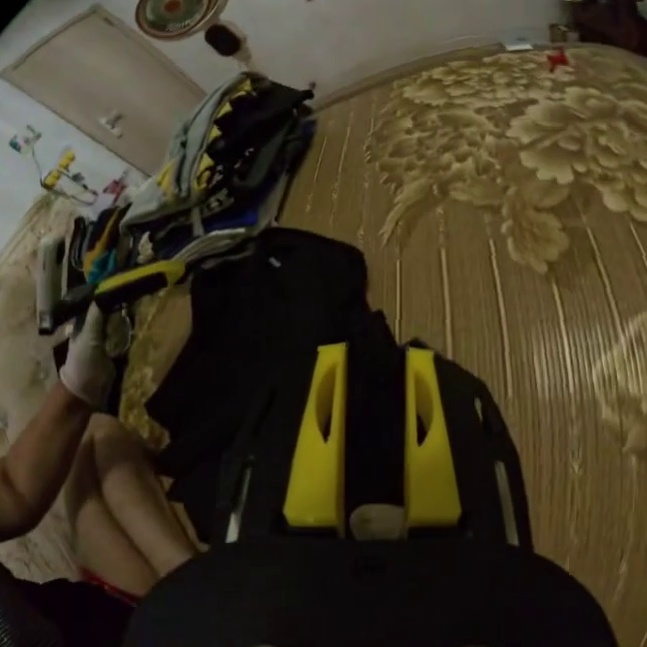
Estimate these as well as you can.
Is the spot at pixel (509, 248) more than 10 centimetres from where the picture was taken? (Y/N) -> Y
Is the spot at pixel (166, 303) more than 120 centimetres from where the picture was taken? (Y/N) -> N
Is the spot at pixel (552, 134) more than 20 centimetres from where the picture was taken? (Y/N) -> Y
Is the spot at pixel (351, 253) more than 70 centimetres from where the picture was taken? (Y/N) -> N
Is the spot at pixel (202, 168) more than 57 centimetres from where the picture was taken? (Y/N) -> N
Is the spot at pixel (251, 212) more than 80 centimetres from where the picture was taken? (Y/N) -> N
